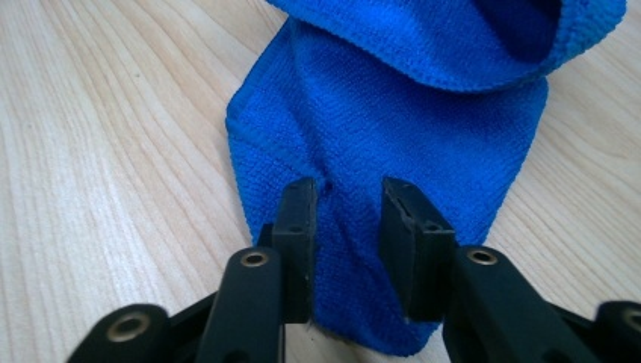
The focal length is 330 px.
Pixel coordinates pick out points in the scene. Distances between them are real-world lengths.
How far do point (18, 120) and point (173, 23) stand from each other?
7.5 cm

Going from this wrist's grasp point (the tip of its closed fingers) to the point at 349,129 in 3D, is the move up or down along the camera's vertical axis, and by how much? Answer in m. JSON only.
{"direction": "up", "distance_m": 0.024}

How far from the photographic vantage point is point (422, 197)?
0.272 feet

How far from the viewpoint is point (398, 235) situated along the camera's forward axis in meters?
0.08

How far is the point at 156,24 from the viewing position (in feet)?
0.51

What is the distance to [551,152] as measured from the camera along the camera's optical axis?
13.9 cm

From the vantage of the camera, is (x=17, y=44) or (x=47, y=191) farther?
(x=17, y=44)

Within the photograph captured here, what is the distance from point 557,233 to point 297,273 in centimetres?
10.7

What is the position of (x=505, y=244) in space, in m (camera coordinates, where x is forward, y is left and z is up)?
(0.114, -0.065, -0.022)

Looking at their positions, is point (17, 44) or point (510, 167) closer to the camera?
point (510, 167)

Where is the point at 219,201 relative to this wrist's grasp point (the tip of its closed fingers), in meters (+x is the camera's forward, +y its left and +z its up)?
(0.003, 0.044, -0.001)

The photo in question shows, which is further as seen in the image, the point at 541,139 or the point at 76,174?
the point at 541,139

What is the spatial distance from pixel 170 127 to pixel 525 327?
0.13 m

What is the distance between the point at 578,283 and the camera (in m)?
0.11

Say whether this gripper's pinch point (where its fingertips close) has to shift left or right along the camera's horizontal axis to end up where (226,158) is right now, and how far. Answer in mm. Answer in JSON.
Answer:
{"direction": "left", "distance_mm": 42}

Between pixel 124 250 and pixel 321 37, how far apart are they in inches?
4.20

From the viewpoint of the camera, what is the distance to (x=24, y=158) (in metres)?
0.12

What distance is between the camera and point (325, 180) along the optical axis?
0.10 meters

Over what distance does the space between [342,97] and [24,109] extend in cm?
12.2

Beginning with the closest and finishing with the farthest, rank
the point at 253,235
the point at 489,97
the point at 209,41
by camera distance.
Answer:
the point at 253,235, the point at 489,97, the point at 209,41

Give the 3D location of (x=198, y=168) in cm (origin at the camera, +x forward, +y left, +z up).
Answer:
(12.1, 4.5, 0.5)

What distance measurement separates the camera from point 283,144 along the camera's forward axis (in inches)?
4.32

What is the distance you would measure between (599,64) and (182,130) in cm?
20.8

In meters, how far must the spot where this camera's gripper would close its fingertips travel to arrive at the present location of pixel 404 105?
0.04

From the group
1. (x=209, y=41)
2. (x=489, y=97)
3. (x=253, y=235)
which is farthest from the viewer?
(x=209, y=41)

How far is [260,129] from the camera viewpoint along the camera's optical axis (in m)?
0.11

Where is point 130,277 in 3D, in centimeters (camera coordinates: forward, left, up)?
(10.1, 5.9, -3.0)
